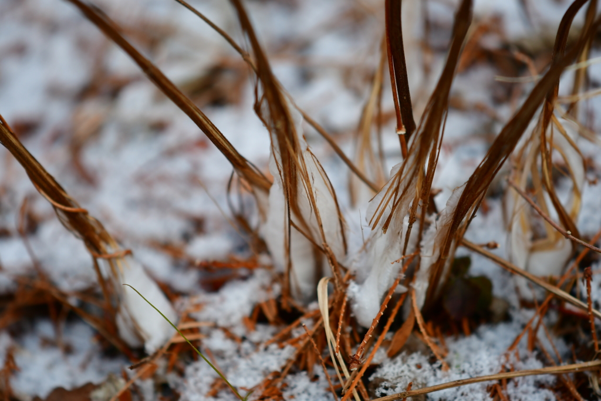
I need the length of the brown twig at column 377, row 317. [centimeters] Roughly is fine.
5 cm
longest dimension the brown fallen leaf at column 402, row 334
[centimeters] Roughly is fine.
2 cm
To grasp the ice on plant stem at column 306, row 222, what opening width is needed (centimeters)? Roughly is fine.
3 cm
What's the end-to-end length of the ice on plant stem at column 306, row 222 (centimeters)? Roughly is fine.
8 cm
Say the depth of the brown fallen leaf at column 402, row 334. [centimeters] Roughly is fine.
17 cm
